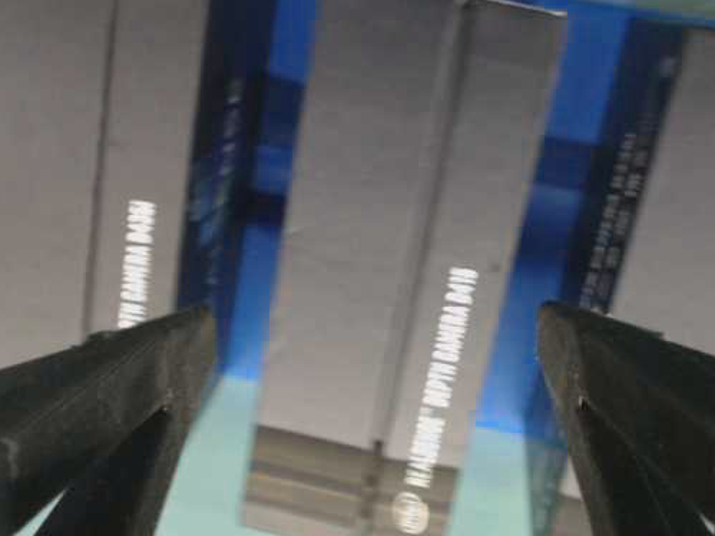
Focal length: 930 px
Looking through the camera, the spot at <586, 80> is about 11.4 inches away.
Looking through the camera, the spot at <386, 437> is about 9.3 inches away.
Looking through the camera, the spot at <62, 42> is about 8.6 inches away.
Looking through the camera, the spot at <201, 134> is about 9.1 inches away.
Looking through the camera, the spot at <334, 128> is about 8.4 inches away.
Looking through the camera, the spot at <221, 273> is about 11.5 inches away.
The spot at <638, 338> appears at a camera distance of 4.9 inches.
